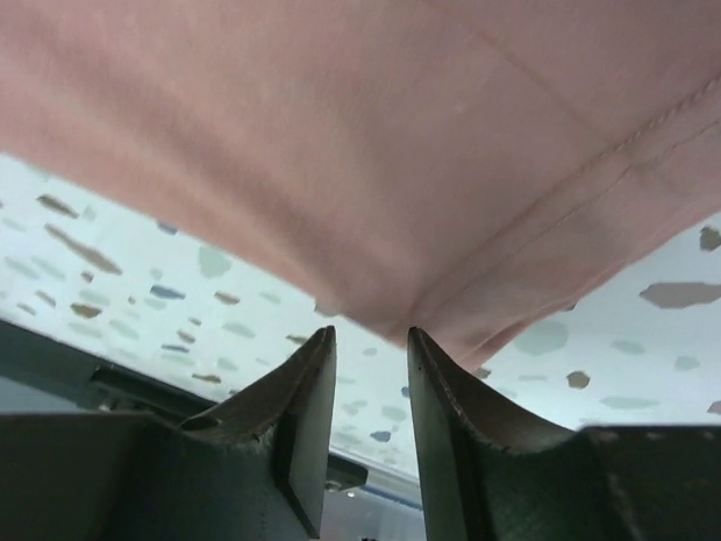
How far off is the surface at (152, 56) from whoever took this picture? 4.2 inches.
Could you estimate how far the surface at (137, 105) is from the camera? 4.7 inches.
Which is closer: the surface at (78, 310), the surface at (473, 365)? The surface at (473, 365).
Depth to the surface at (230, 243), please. 6.1 inches.
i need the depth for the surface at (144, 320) 8.8 inches.
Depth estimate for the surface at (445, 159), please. 4.4 inches.
